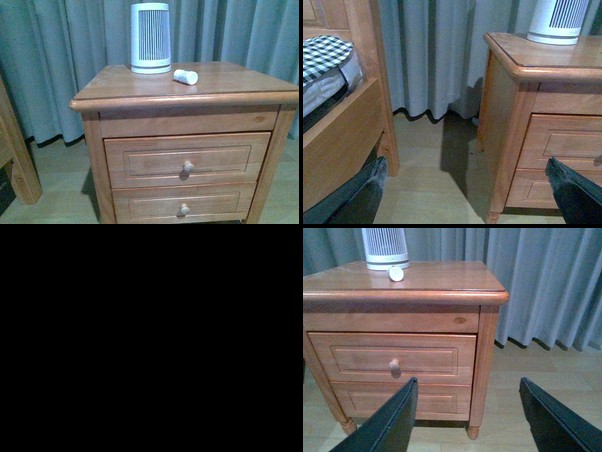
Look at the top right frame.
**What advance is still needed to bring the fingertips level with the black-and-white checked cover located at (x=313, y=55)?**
312 mm ahead.

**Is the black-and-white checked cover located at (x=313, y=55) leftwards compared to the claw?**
Yes.

